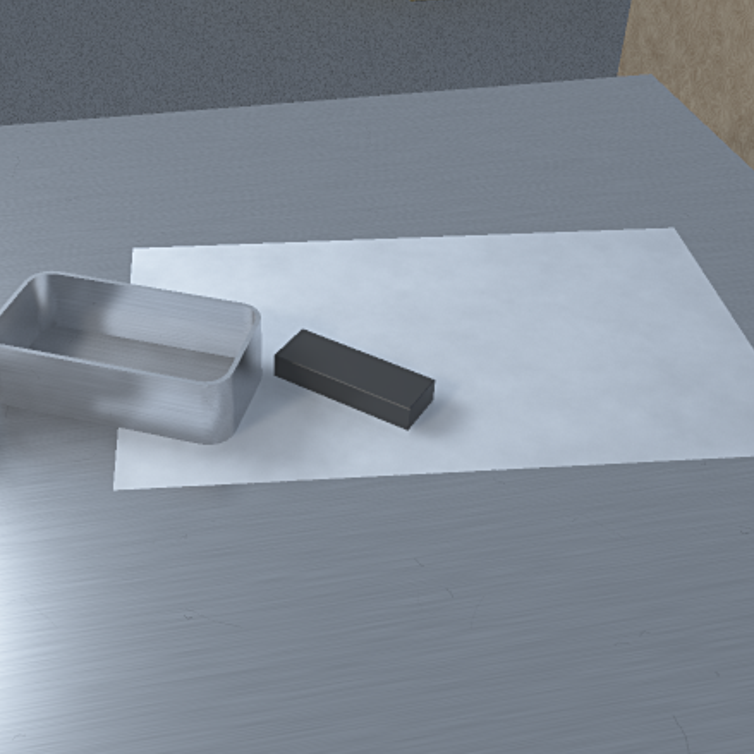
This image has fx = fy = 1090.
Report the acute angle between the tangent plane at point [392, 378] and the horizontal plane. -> About 0°
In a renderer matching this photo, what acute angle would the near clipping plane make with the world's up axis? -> About 39°
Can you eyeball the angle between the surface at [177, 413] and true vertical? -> About 0°
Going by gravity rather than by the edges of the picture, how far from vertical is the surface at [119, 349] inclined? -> About 90°
